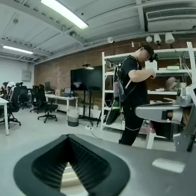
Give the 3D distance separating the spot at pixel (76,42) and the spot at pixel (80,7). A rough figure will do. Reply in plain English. The estimated distance from the spot at pixel (80,7) to the spot at pixel (76,42) is 1.8 m.
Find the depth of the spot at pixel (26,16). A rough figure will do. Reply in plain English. Seen from the camera, the spot at pixel (26,16) lies at a depth of 1.4 m.
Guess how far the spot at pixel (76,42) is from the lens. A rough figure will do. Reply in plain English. The camera sees the spot at pixel (76,42) at a depth of 3.3 m.
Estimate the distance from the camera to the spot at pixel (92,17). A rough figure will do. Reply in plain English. The z-distance from the camera to the spot at pixel (92,17) is 2.0 m.
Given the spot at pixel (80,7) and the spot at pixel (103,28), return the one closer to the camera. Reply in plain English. When the spot at pixel (80,7) and the spot at pixel (103,28) are compared by distance to the camera, the closer is the spot at pixel (80,7).
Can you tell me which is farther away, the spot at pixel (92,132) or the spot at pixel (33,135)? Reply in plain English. Between the spot at pixel (92,132) and the spot at pixel (33,135), the one lying at greater depth is the spot at pixel (92,132).
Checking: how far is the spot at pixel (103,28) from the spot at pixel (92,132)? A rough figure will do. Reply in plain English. Straight-line distance, the spot at pixel (103,28) to the spot at pixel (92,132): 2.9 m.
